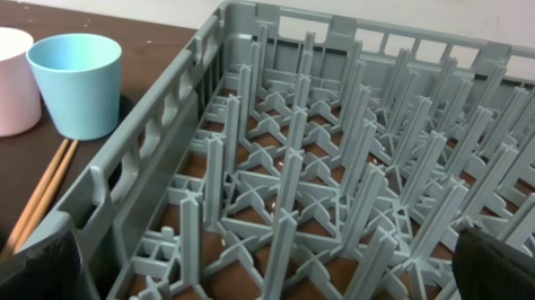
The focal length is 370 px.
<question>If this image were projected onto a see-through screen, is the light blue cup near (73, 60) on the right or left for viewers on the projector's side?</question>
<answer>left</answer>
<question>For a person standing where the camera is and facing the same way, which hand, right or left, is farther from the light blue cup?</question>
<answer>right</answer>
